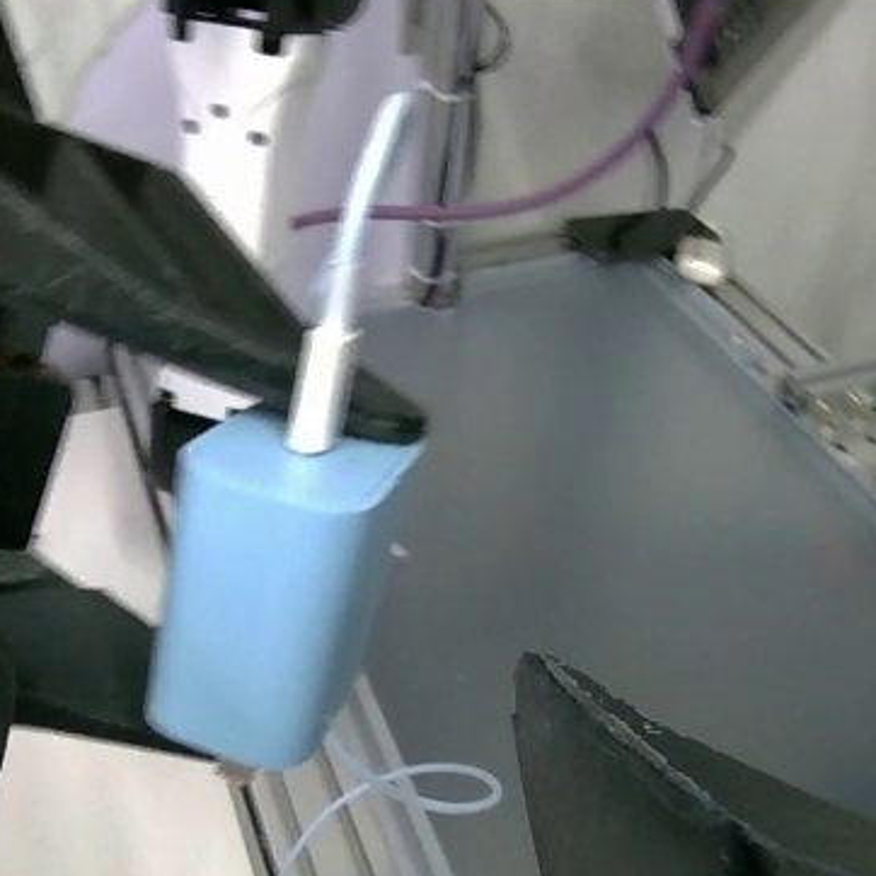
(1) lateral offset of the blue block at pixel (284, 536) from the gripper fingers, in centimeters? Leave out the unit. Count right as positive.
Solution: 0.4
